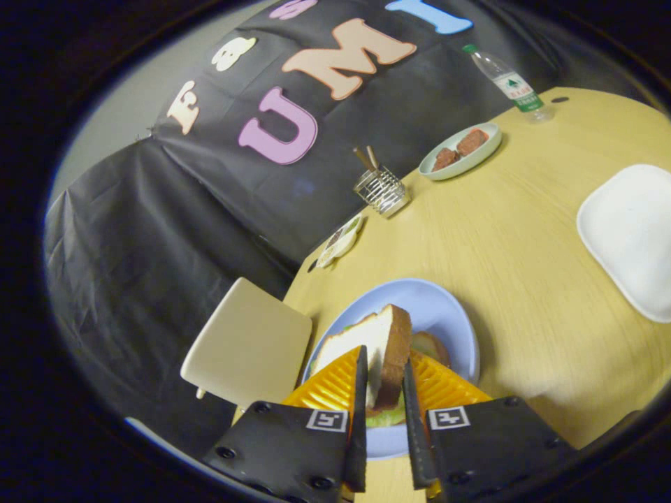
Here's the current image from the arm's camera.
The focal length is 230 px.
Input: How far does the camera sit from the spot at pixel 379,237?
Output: Roughly 45.1 cm.
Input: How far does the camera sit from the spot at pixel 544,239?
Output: Roughly 13.8 cm.
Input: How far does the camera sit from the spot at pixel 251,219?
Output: Roughly 100.3 cm.
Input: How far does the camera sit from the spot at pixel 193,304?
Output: Roughly 67.8 cm.
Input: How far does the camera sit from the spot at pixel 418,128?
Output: Roughly 60.9 cm.
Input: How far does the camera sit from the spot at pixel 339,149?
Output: Roughly 74.6 cm.
